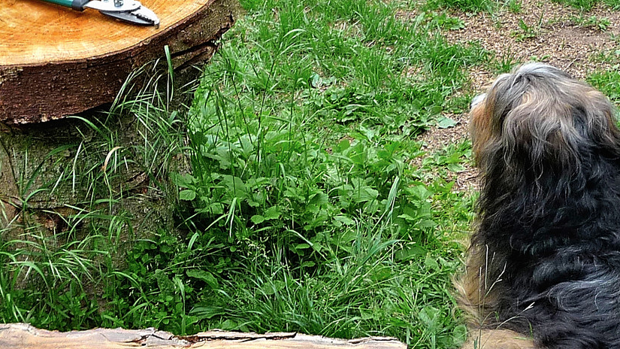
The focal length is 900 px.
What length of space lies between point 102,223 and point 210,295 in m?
0.54

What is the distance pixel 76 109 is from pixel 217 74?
1.83m

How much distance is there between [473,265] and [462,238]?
2.22ft

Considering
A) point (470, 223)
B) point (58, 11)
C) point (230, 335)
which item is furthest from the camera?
point (470, 223)

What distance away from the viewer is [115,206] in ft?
11.6

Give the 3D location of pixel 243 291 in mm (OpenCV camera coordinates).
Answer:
(-272, 477, 3642)

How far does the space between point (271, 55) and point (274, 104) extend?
1.40 feet

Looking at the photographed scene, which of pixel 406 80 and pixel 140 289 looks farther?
pixel 406 80

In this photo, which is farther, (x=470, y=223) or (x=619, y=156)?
(x=470, y=223)

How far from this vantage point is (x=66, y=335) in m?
2.84

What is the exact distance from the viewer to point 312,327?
354 centimetres

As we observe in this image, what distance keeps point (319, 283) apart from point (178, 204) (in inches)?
27.5

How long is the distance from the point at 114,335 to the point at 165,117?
3.11 ft

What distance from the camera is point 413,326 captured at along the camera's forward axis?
12.2 feet

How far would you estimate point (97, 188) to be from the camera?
3455mm

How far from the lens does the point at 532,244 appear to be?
3550 mm

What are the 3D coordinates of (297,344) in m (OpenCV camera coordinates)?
(-0.04, 0.52, 2.75)

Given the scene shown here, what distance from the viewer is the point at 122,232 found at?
142 inches

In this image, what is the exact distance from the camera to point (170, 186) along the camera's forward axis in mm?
3727

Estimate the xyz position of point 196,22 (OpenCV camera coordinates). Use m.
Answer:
(-0.43, -0.57, 3.37)

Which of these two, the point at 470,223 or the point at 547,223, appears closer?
the point at 547,223

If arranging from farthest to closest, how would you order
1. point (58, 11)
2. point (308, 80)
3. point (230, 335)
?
point (308, 80), point (58, 11), point (230, 335)

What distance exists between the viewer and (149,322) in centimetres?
355
